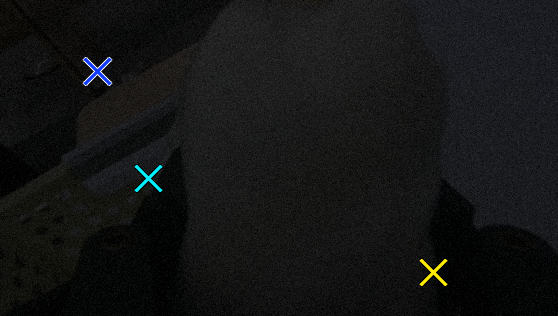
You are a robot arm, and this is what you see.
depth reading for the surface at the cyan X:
26.4 cm.
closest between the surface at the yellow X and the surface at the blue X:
The surface at the yellow X.
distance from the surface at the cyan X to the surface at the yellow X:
22.1 cm.
